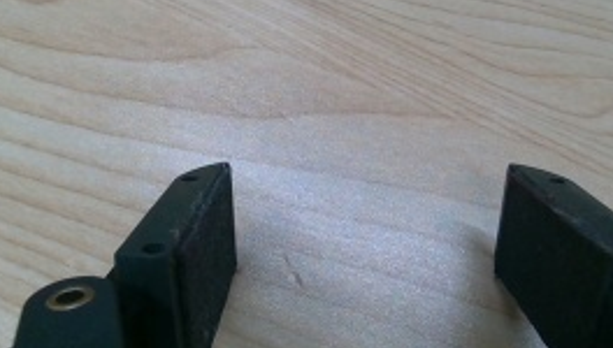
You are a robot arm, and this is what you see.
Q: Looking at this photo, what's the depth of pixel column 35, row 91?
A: Roughly 5.3 inches.
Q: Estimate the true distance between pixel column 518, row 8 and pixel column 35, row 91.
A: Roughly 5.4 inches.
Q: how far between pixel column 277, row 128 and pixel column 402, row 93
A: Roughly 1.3 inches.
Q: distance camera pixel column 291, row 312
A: Roughly 4.1 inches.
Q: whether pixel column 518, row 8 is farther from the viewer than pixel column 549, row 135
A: Yes.
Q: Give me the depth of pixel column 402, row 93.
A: Roughly 5.2 inches.
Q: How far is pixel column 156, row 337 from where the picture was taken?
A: Roughly 2.7 inches.
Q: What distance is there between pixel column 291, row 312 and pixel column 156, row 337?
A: Roughly 1.6 inches.
